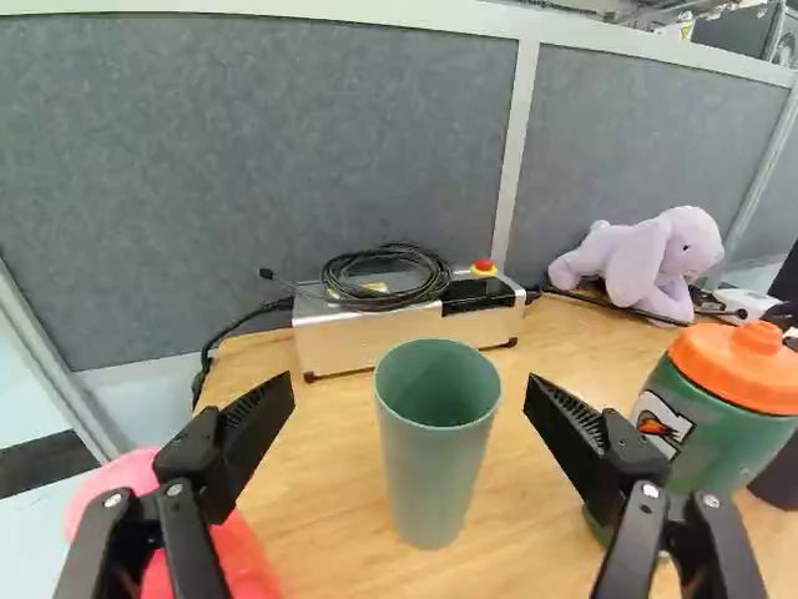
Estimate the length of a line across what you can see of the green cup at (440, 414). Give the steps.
Physical size ≈ 17.5 cm
Edges: (431, 340), (457, 536)
Size in pixels = √((457 − 431)² + (536 − 340)²) = 198 px
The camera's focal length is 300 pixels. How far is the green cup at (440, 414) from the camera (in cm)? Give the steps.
Depth = focal length × physical size ÷ size in pixels = 300 × 17.5 ÷ 198 = 26.5 cm
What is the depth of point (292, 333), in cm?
56.3
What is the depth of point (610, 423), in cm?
12.4
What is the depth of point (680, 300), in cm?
57.5
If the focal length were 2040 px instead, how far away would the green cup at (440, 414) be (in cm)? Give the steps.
Depth = focal length × physical size ÷ size in pixels = 2040 × 17.5 ÷ 198 = 180.3 cm
